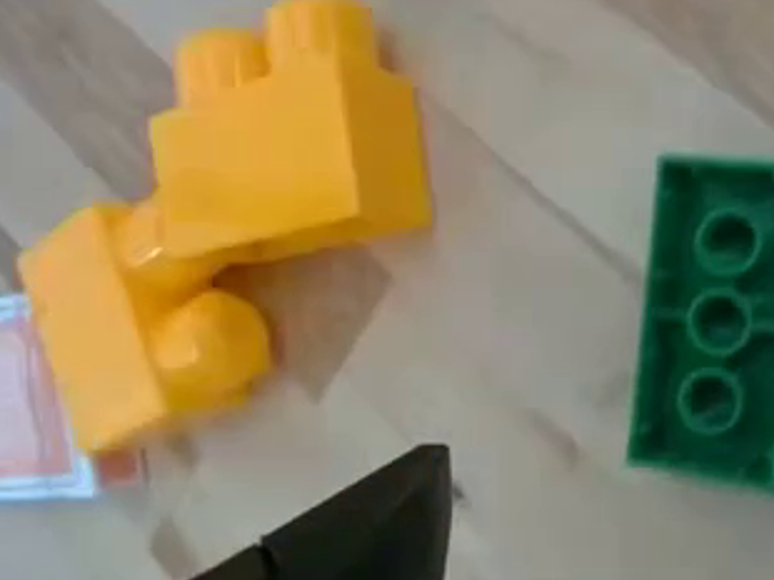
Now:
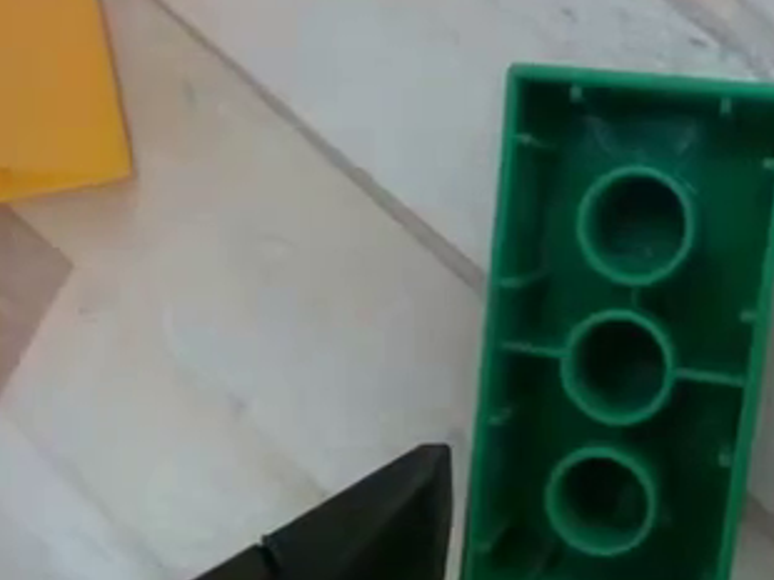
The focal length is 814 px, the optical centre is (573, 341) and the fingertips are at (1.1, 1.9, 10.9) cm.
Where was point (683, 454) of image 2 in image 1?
[756, 372]
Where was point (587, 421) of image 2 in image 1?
[702, 354]
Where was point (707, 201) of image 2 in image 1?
[768, 227]
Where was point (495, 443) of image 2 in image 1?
[648, 370]
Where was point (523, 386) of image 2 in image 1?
[663, 336]
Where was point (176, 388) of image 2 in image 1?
[451, 352]
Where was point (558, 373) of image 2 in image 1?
[685, 327]
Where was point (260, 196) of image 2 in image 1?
[508, 232]
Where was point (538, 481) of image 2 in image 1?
[673, 390]
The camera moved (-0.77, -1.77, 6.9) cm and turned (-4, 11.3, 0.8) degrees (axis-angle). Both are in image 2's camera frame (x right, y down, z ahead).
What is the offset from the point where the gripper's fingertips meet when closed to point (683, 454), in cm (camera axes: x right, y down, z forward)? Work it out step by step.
Match in image 1: (756, 372)
Lens distortion: small
Corrected for the turn = (756, 372) rotated by (4, -11.3, -0.8) degrees = (592, 314)
Shift in y = 314 − 454 = -140 px
Pixels from centre = 314 − 341 = -27 px
Depth = (focal length × move down − pixels from centre × move ahead) / shift = (814 × (-1.77) − (-27) × 6.9) / (-140) = (-1440.78 − (-186.3)) / (-140) = -1254.48 / (-140) = 9.0 cm
Right of the camera = (x − centre x) × depth / focal length = (683 − 573) × 9.0 / 814 = 1.2 cm
Down from the camera = (y − centre y) × depth / focal length = (454 − 341) × 9.0 / 814 = 1.2 cm
From the fingertips = (right, down, depth) − fingertips = (1.2, 1.2, 9.0) − (1.1, 1.9, 10.9) = (0.1, -0.7, -1.9) cm
Is that point where the fingertips would close? maybe
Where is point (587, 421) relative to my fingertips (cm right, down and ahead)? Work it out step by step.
Match in image 1: (702, 354)
Lens distortion: small
Corrected for the turn = (702, 354) rotated by (4, -11.3, -0.8) degrees = (540, 296)
Shift in y = 296 − 421 = -125 px
Pixels from centre = 296 − 341 = -45 px
Depth = (focal length × move down − pixels from centre × move ahead) / shift = (814 × (-1.77) − (-45) × 6.9) / (-125) = (-1440.78 − (-310.5)) / (-125) = -1130.28 / (-125) = 9.0 cm
Right of the camera = (x − centre x) × depth / focal length = (587 − 573) × 9.0 / 814 = 0.2 cm
Down from the camera = (y − centre y) × depth / focal length = (421 − 341) × 9.0 / 814 = 0.9 cm
From the fingertips = (right, down, depth) − fingertips = (0.2, 0.9, 9.0) − (1.1, 1.9, 10.9) = (-0.9, -1.0, -1.9) cm
Is that point where the fingertips would close? maybe
